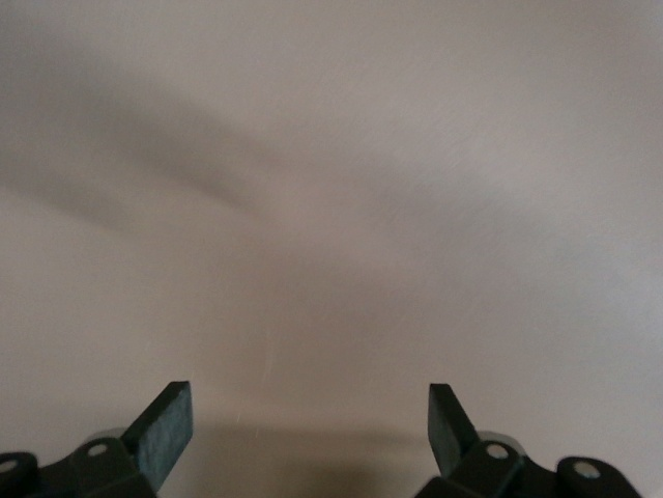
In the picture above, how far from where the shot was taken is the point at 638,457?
468mm

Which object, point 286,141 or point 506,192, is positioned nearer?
point 286,141

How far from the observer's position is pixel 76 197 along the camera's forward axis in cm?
24.0

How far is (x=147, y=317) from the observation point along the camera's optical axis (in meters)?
0.284

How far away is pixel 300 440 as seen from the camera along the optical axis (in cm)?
36.7

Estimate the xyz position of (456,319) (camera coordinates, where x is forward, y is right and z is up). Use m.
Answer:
(0.328, 0.100, -0.054)

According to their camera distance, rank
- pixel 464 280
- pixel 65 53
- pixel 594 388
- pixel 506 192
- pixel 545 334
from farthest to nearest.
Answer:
pixel 594 388 > pixel 545 334 > pixel 464 280 > pixel 506 192 > pixel 65 53

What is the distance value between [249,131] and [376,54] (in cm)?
8.6

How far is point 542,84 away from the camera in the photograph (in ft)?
0.822

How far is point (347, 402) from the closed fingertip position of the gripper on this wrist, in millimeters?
202

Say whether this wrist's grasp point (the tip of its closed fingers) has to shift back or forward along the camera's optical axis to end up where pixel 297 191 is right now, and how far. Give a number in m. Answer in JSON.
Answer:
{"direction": "forward", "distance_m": 0.095}

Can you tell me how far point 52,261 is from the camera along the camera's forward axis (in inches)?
10.07

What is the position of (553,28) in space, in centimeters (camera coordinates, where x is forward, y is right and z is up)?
(23.7, 13.0, 13.4)

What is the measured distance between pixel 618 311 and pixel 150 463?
1.267 feet

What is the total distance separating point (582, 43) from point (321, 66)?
0.528ft

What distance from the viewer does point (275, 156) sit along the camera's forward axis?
0.247 m

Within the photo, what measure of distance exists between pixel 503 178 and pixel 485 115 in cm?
4.8

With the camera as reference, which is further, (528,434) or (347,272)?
(528,434)

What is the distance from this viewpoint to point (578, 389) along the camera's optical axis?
1.293 feet

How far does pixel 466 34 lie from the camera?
231 millimetres

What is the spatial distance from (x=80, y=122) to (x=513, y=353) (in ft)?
1.208

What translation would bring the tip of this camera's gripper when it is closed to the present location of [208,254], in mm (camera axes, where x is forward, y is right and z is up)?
(106, -74, 61)

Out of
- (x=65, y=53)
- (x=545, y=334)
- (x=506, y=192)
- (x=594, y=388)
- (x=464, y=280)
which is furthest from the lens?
(x=594, y=388)

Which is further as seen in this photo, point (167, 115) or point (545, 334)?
point (545, 334)

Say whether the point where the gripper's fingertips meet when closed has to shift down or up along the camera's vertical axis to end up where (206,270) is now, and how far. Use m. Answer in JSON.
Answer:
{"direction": "up", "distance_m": 0.051}

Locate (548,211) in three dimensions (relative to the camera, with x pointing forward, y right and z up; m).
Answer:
(0.294, 0.158, 0.031)

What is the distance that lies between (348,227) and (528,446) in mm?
335
